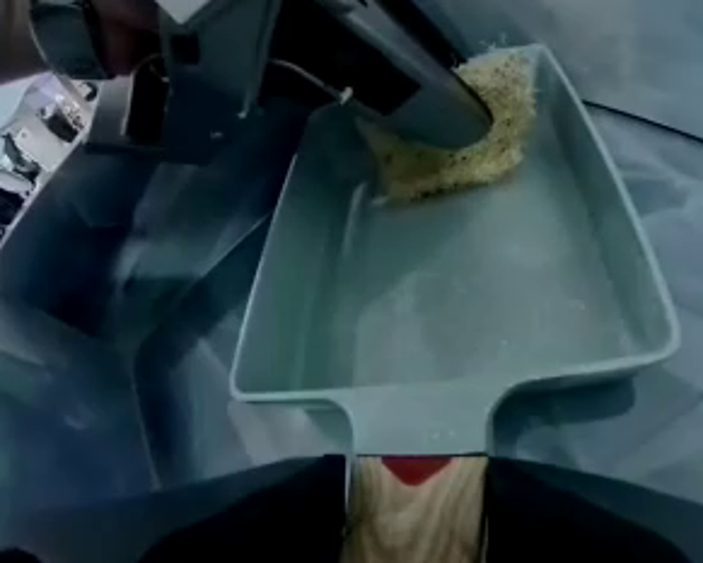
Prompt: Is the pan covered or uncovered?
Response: The pan is uncovered, with its interior exposed to view.

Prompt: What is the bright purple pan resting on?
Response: The pan is not bright purple but grey-green, and it rests on a grey surface.

Prompt: I'd like the distance from the camera to the rectangular grey-green pan at 457,288. (in inches) A rough figure will do. Say it as you would aloud.
Response: Six inches

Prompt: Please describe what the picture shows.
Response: The picture shows a rectangular grey-green pan on a grey surface, with a dark mechanical device reaching into it and pressing against a rough, yellowish-tan piece of material at its far end, while a piece of light wood with a red mark is visible at the bottom.

Prompt: The point at 404,298 is how far from the camera? (in inches) A rough figure will do. Say it as you would aloud.
Response: Seven inches

